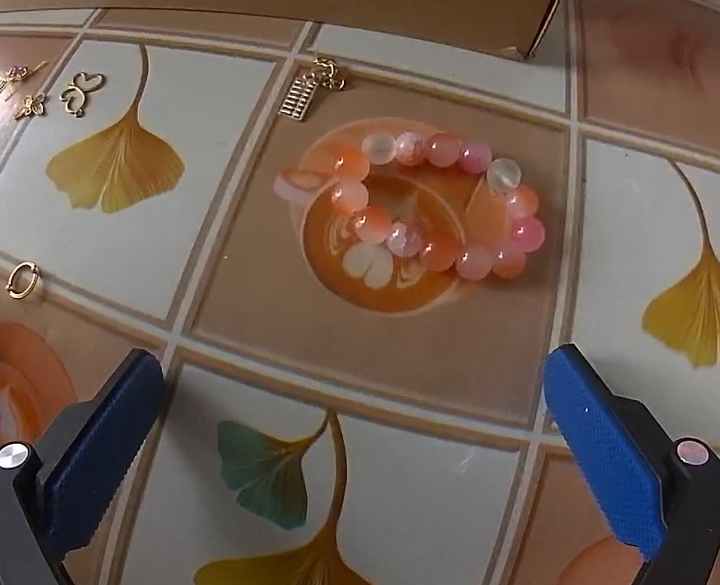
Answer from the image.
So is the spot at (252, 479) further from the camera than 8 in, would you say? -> no
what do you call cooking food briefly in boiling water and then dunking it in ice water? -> blanching
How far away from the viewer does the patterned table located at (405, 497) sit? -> 4.2 in
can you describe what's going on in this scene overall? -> a gripper with blue pads is held over a surface printed with squares of ginkgo leaves and coffee cups. a pink and orange beaded bracelet lies in the middle, with a few small gold-coloured trinkets off to the left and above it. part of a brown box-like object shows along the top edge.
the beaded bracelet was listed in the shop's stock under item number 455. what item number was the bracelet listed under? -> item number 455
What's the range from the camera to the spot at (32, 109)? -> 5.4 in
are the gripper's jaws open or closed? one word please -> open
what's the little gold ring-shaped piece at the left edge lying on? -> it's lying on the patterned tabletop.
